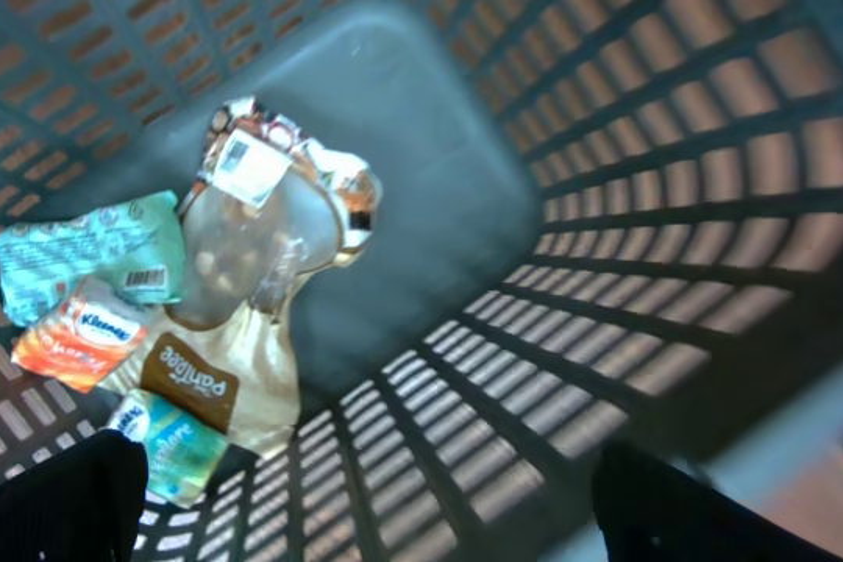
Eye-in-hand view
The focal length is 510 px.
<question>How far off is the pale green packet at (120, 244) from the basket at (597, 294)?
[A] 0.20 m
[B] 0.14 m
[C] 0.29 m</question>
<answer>C</answer>
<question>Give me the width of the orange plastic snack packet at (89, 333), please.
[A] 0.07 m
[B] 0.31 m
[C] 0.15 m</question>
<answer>A</answer>
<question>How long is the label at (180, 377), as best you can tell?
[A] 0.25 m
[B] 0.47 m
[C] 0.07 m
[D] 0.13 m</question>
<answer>C</answer>
